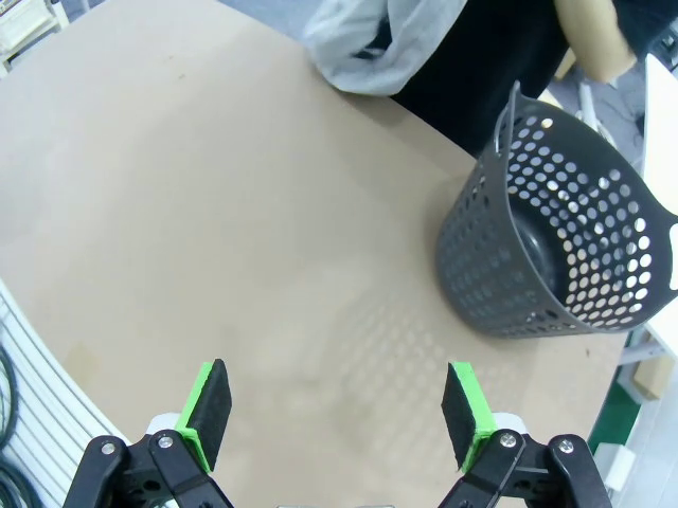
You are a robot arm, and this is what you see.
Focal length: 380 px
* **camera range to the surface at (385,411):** 409 mm
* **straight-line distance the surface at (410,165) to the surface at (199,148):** 290 mm
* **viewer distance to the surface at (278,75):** 540 mm
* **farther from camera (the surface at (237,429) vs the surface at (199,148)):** The surface at (199,148)
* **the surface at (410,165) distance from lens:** 521 mm
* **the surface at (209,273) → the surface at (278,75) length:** 326 mm
